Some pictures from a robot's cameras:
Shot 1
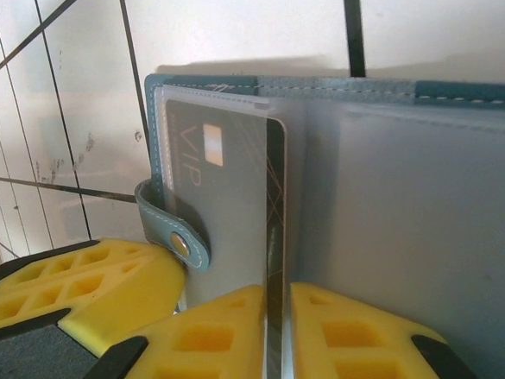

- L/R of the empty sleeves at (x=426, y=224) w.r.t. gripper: right
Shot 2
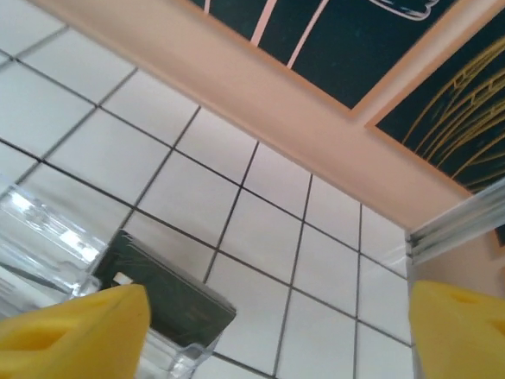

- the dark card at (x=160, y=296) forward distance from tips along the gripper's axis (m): 0.10
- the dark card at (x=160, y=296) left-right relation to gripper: left
